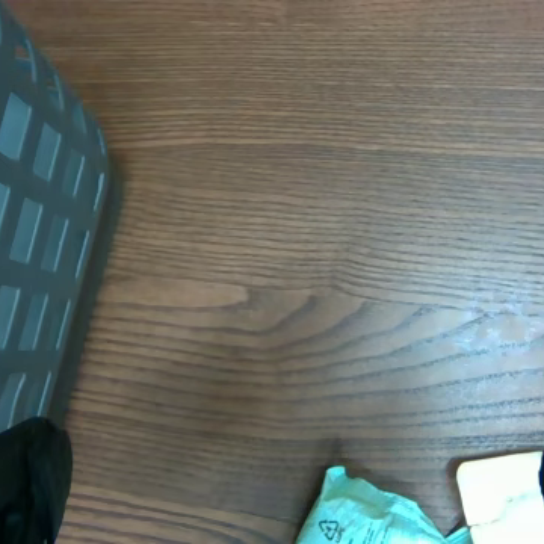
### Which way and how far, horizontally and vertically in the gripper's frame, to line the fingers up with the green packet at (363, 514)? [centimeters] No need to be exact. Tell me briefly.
Go 3 cm right and 14 cm down.

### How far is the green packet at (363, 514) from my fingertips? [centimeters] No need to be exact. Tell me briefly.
Close to 16 cm.

